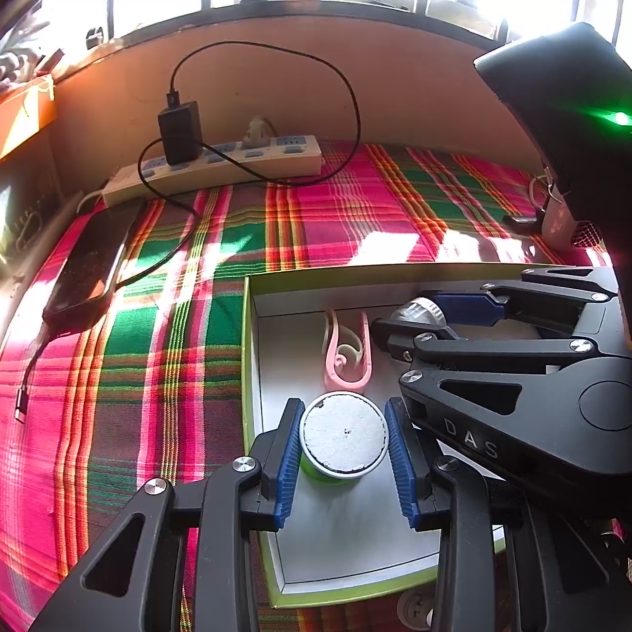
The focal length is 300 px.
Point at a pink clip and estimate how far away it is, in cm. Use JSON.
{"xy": [347, 354], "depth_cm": 14.7}
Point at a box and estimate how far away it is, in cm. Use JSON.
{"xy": [347, 543], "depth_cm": 10.7}
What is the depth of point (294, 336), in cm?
16.6
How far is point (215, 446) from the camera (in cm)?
12.8
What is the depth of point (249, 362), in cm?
12.5
